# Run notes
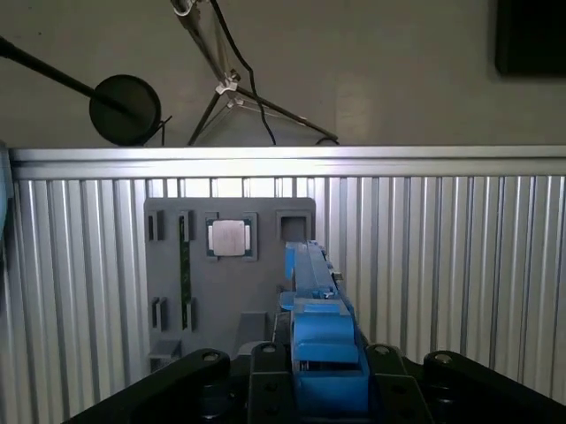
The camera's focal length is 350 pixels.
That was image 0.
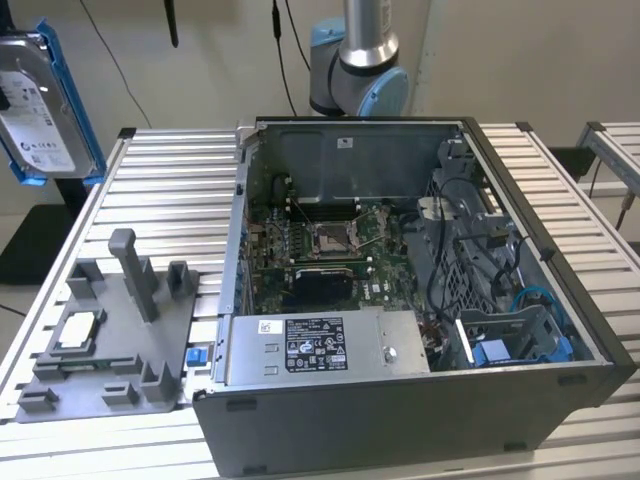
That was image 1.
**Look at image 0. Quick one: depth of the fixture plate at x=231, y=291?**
The camera sees the fixture plate at x=231, y=291 at a depth of 16.8 inches.

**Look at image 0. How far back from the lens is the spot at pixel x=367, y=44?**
The spot at pixel x=367, y=44 is at a depth of 47.5 inches.

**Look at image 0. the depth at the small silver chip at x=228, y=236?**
Looking through the camera, the small silver chip at x=228, y=236 is about 16.0 inches away.

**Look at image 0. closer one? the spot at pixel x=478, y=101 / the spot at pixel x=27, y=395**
Of the spot at pixel x=478, y=101 and the spot at pixel x=27, y=395, the shallower in depth is the spot at pixel x=27, y=395.

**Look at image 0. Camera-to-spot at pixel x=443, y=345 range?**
The spot at pixel x=443, y=345 is at a depth of 17.6 inches.

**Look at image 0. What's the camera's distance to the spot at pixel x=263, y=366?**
The camera sees the spot at pixel x=263, y=366 at a depth of 3.6 inches.

